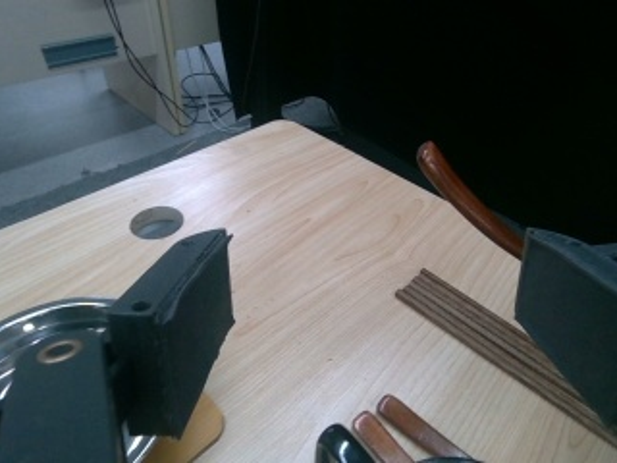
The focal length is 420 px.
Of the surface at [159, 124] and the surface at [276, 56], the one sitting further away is the surface at [159, 124].
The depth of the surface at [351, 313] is 34 cm.
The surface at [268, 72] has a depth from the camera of 139 cm.
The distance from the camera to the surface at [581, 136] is 100 cm.
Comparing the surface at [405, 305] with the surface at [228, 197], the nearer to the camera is the surface at [405, 305].
